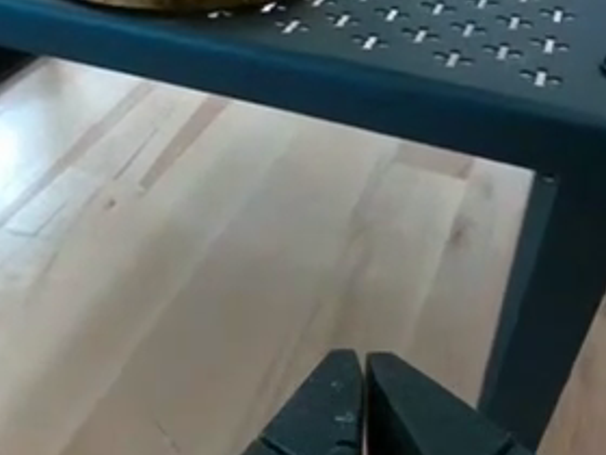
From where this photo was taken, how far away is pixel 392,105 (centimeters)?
12.6 cm

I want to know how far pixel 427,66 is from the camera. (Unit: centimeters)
12.7 cm

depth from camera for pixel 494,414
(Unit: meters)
0.166 m

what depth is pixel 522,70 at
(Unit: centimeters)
12.9 cm

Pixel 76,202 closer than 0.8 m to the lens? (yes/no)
Yes

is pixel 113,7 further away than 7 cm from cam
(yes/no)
Yes

